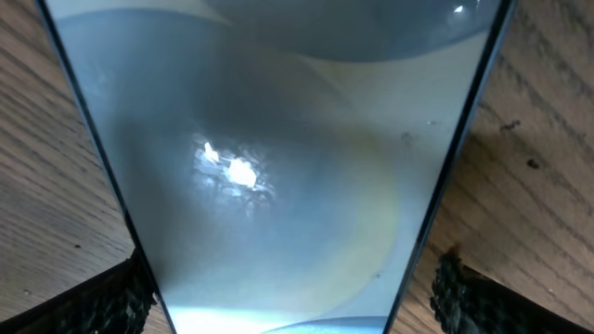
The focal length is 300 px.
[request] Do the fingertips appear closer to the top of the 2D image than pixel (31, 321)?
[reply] Yes.
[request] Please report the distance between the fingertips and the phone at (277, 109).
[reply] I'd put it at 5.6 cm.
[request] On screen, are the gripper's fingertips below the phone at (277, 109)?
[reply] Yes.
